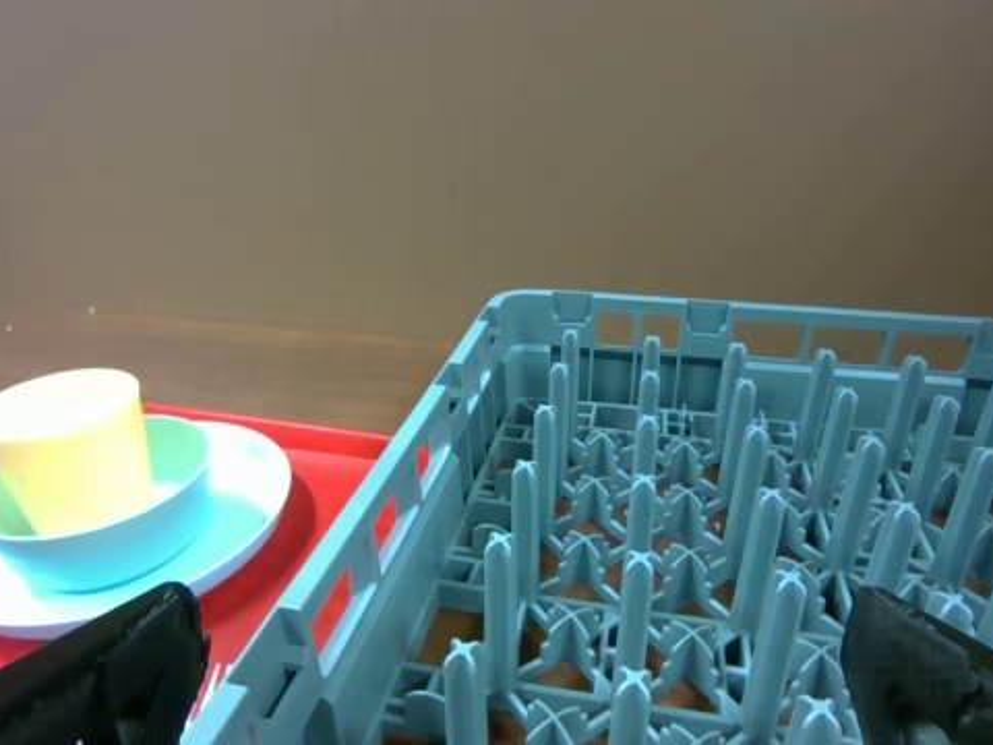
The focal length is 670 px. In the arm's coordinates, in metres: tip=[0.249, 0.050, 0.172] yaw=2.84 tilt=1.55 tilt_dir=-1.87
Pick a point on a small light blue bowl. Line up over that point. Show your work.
Small light blue bowl: at (75, 561)
Spot straight below the gripper: below the picture
Error right in the picture ≈ -0.214 m
Error up in the picture ≈ 0.174 m
Picture right, in the arm's axes = (cos(yaw), sin(yaw)) = (cos(2.84), sin(2.84)) = (-0.955, 0.297)
Picture up, in the arm's axes = (-sin(yaw), cos(yaw)) = (-0.297, -0.955)
Move = error right × picture right + error up × picture up = -0.214 × (-0.955, 0.297) + 0.174 × (-0.297, -0.955) = (0.153, -0.230) m
New position = tip + move = (0.249, 0.050) + (0.153, -0.230) = (0.402, -0.180) m
Length of the move = √(0.153² + (-0.230)²) = 0.276 m
Lined up before the move (within 0.02 m)? 0.276 ≥ 0.02, so no
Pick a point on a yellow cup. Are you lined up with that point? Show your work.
Yellow cup: at (61, 425)
Spot straight below the gripper: below the picture
Error right in the picture ≈ -0.228 m
Error up in the picture ≈ 0.211 m
Picture right, in the arm's axes = (cos(yaw), sin(yaw)) = (cos(2.84), sin(2.84)) = (-0.955, 0.297)
Picture up, in the arm's axes = (-sin(yaw), cos(yaw)) = (-0.297, -0.955)
Move = error right × picture right + error up × picture up = -0.228 × (-0.955, 0.297) + 0.211 × (-0.297, -0.955) = (0.155, -0.269) m
New position = tip + move = (0.249, 0.050) + (0.155, -0.269) = (0.404, -0.219) m
Length of the move = √(0.155² + (-0.269)²) = 0.310 m
Lined up (within 0.02 m)? 0.310 ≥ 0.02, so no
